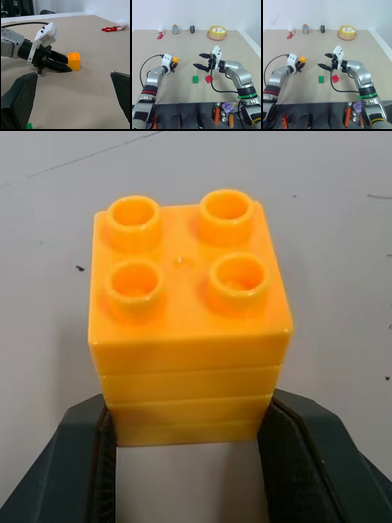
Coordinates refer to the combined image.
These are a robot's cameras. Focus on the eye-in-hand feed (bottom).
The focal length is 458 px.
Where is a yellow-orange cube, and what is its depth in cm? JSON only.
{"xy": [189, 323], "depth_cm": 7.4}
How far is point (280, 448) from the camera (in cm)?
8.6
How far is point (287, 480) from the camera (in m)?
0.082
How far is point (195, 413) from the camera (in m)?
0.093
